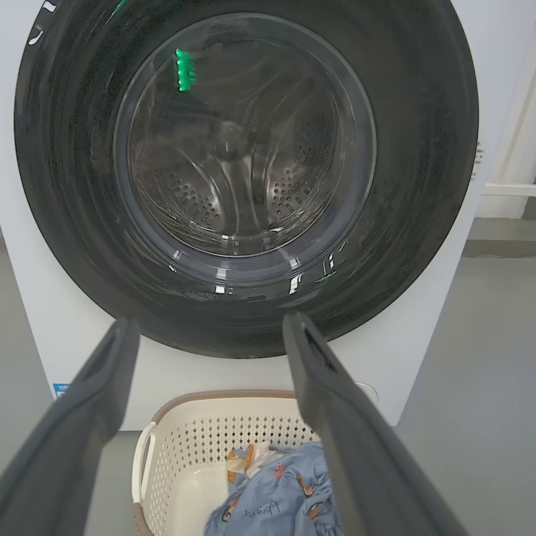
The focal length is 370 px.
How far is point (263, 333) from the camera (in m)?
0.480
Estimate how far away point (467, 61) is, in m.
0.330
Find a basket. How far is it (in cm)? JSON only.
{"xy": [192, 438], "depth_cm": 56.6}
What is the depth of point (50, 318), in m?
0.505
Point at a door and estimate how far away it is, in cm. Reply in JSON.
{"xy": [245, 149], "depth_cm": 44.9}
